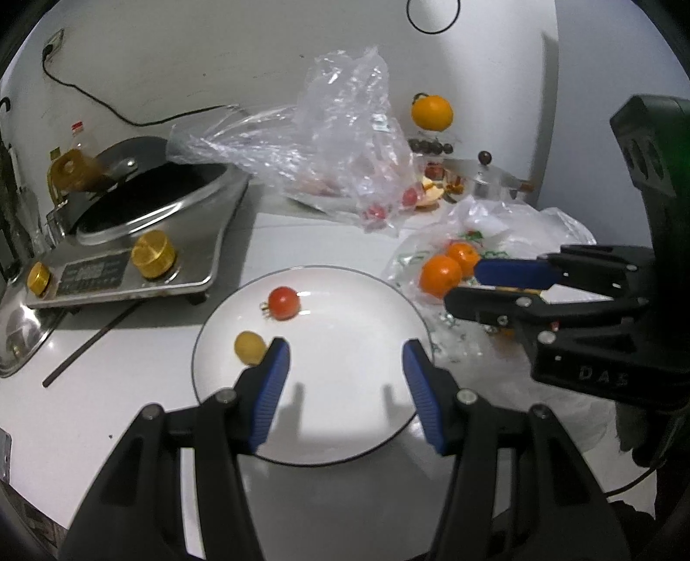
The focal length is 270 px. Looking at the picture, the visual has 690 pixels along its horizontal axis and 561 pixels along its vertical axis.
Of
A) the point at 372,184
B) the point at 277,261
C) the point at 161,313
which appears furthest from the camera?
the point at 372,184

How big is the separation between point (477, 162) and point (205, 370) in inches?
21.34

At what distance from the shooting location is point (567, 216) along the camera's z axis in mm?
269

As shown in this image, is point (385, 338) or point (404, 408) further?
point (385, 338)

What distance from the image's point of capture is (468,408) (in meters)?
0.06

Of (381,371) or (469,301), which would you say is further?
(381,371)

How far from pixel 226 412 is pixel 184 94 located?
2.179 ft

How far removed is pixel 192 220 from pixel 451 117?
0.56m

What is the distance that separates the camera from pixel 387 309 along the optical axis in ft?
0.74

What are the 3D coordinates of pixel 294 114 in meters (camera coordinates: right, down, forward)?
(-0.063, -0.207, 0.283)

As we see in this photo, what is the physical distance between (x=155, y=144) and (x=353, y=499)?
510 mm

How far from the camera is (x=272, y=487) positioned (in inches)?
4.97

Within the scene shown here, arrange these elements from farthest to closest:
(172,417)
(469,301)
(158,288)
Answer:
(158,288) > (469,301) > (172,417)

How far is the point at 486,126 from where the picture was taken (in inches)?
25.05

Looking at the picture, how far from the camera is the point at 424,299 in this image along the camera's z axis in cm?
25.1

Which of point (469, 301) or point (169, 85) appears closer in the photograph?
point (469, 301)

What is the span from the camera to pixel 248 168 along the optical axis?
0.35 metres

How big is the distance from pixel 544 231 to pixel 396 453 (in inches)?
12.25

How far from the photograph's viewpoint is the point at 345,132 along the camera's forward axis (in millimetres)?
317

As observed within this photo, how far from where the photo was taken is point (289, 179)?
0.37 m

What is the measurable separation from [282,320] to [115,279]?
0.564 ft

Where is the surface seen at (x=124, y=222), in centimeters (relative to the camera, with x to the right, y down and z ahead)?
(-25.4, -6.7, 22.3)

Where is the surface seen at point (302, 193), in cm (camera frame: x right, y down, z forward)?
(-6.4, -12.9, 38.0)
